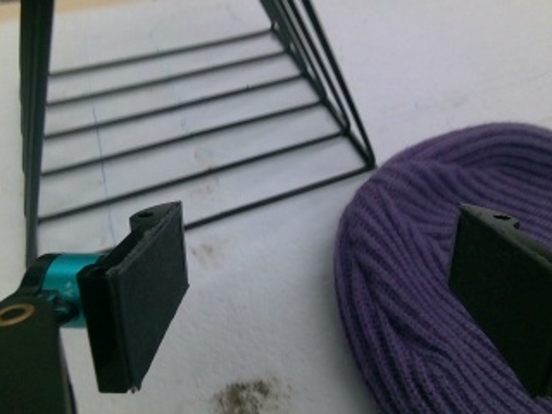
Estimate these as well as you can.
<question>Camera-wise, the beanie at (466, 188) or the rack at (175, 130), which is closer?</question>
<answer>It looks like the beanie is nearer.</answer>
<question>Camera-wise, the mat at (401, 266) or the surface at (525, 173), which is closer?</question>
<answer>It looks like the mat at (401, 266) is nearer.</answer>
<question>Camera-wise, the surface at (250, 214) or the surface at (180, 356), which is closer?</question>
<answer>It looks like the surface at (180, 356) is nearer.</answer>
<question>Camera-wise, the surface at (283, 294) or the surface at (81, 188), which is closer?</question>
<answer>It looks like the surface at (283, 294) is nearer.</answer>
